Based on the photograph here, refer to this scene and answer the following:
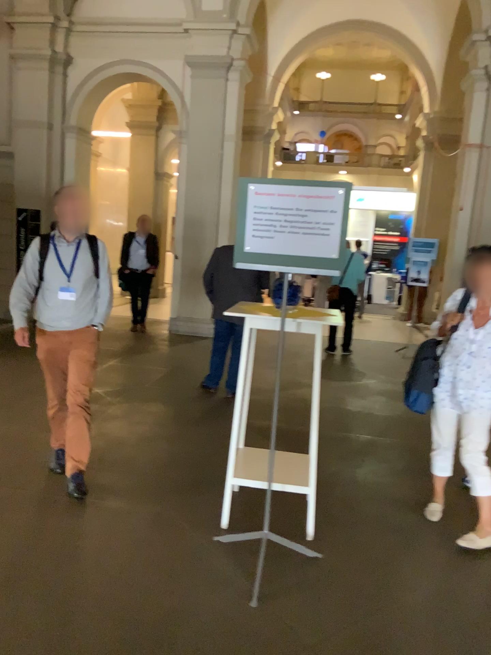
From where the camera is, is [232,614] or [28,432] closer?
[232,614]

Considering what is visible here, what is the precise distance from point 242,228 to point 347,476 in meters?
2.07

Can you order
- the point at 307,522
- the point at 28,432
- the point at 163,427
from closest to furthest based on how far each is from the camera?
the point at 307,522 → the point at 28,432 → the point at 163,427

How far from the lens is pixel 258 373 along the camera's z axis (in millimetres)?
2551

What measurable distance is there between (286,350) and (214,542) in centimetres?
107

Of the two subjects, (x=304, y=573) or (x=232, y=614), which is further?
(x=304, y=573)

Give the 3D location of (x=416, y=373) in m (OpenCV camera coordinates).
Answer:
(0.97, 0.27, 3.07)

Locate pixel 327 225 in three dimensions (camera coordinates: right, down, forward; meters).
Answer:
(0.35, -0.44, 2.36)

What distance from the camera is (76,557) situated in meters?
2.55

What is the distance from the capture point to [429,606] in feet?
7.83

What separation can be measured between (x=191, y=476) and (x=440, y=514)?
1529 mm

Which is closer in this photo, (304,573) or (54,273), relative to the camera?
(304,573)

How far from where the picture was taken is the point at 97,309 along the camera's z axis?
11.1 ft

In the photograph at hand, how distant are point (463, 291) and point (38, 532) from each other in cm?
264

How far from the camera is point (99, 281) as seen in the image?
3.40 meters

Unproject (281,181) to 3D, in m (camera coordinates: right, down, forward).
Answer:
(0.15, -0.63, 2.36)

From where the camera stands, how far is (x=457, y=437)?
10.5 ft

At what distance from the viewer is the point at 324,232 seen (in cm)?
237

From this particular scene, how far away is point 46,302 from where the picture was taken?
3256 mm

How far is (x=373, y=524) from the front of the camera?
3055mm

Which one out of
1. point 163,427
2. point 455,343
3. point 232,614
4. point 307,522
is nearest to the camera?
point 232,614

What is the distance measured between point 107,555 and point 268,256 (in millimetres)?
1608

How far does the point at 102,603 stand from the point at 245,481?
901 mm
